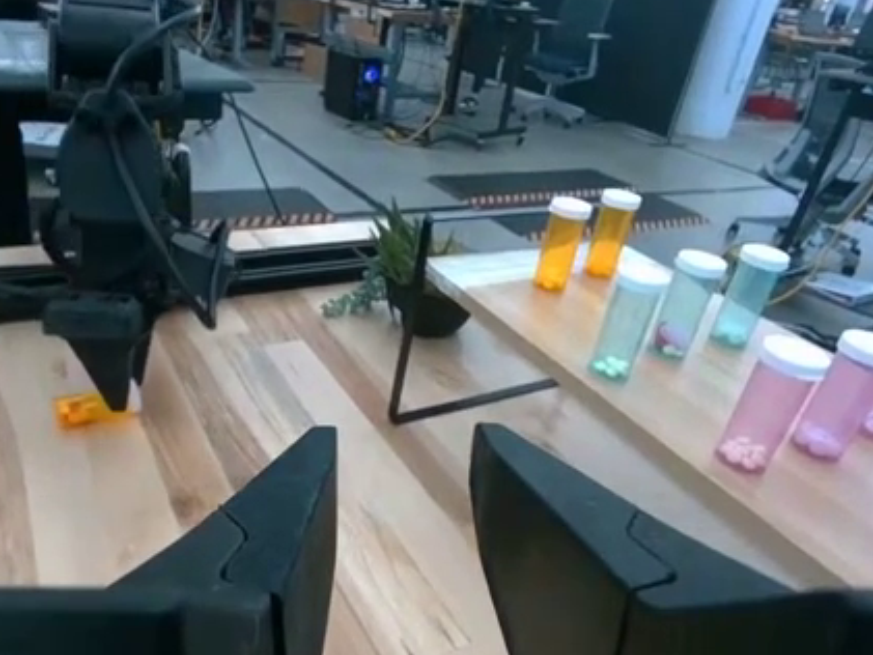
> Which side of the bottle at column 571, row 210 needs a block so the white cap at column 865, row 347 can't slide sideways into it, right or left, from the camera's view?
right
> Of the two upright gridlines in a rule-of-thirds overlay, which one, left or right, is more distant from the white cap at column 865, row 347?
left
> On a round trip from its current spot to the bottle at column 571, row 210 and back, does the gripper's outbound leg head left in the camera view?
no
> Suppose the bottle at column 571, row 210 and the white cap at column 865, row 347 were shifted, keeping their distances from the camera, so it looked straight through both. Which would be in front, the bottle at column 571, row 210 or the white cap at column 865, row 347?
the white cap
